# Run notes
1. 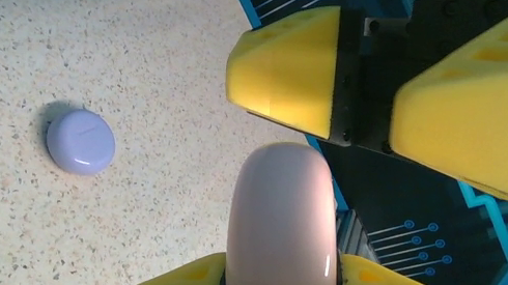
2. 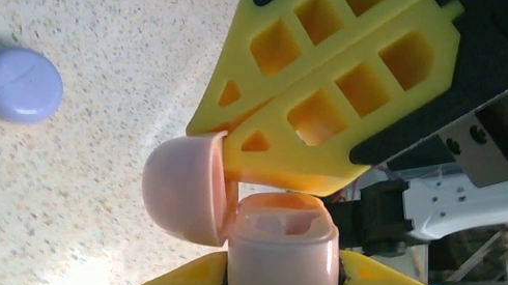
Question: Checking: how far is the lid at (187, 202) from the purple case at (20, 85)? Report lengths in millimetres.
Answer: 226 mm.

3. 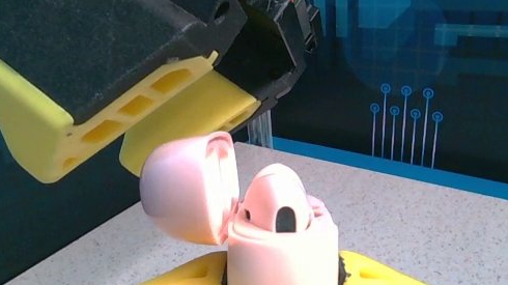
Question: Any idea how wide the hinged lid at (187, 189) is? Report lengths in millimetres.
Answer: 20 mm.

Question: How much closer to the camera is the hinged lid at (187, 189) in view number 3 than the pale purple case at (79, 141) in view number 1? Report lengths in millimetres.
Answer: 207 mm.

